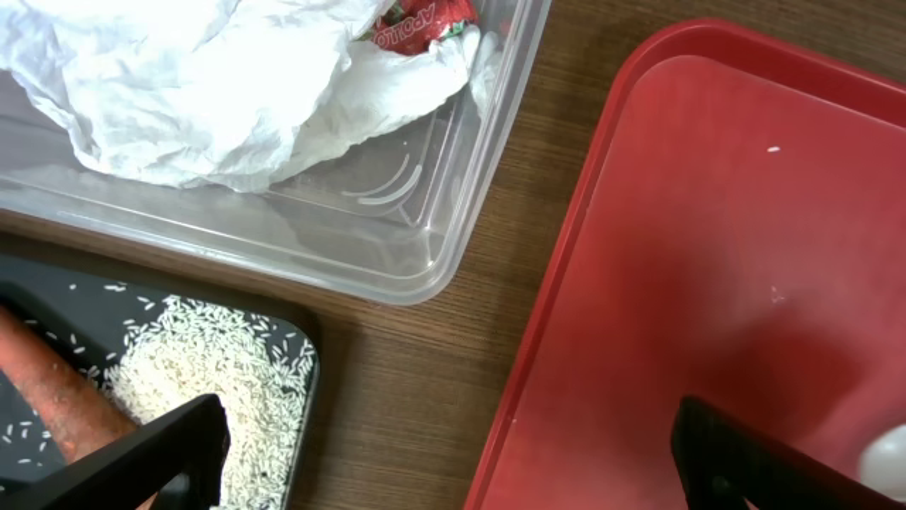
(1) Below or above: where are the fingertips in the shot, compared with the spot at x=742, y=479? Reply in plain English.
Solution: In the shot, the fingertips are above the spot at x=742, y=479.
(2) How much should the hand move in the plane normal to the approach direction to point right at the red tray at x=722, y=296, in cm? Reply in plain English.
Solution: Move the gripper 16.1 cm right and 6.9 cm down.
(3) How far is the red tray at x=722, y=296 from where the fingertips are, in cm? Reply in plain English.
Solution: It measures 23.9 cm.
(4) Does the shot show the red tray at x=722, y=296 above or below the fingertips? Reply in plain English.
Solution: In the shot, the red tray at x=722, y=296 is above the fingertips.
